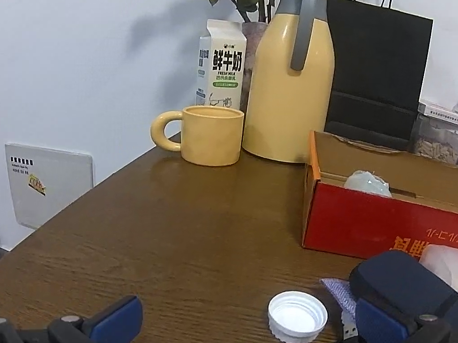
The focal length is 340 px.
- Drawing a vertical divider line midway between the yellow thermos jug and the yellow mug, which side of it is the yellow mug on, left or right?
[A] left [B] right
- A
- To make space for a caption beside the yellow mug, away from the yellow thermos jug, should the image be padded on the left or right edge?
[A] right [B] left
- B
